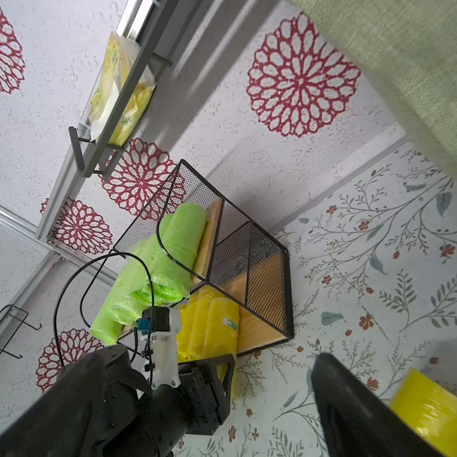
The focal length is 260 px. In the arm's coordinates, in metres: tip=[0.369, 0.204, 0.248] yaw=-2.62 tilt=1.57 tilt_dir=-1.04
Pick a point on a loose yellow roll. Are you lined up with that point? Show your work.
Loose yellow roll: at (438, 411)
Where the gripper would land if lowered vertically: right of the image
Offset right in the image: about 0.014 m (as if seen from straight overhead; perspective puts the point's pixel left of the landing spot)
Offset up in the image: about 0.045 m
Image right, in the arm's axes = (cos(yaw), sin(yaw)) = (cos(-2.62), sin(-2.62)) = (-0.867, -0.498)
Image up, in the arm's axes = (-sin(yaw), cos(yaw)) = (0.498, -0.867)
Move = offset right * image right + offset up * image up = 0.014 * (-0.867, -0.498) + 0.045 * (0.498, -0.867) = (0.010, -0.046) m
Target = tip + move = (0.369, 0.204) + (0.010, -0.046) = (0.379, 0.158) m
Distance to move = sqrt(0.010^2 + (-0.046)^2) = 0.047 m
Lined up (within 0.02 m)? 0.047 >= 0.02, so no
